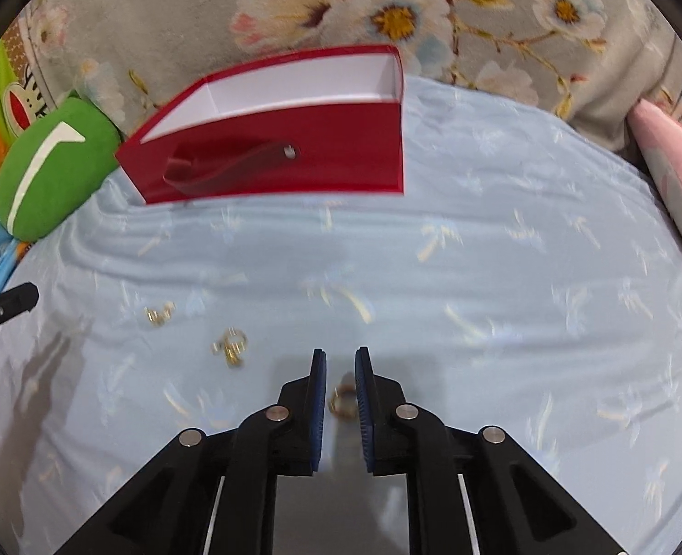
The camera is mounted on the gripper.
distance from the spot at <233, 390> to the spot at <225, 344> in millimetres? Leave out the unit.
32
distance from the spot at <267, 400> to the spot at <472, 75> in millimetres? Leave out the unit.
549
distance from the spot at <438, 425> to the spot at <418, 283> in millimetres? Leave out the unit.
122
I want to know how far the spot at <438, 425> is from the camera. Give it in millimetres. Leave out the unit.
67
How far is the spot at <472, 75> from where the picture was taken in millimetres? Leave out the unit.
363
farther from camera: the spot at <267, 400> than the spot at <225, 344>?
Nope
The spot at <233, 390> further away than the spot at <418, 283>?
Nope
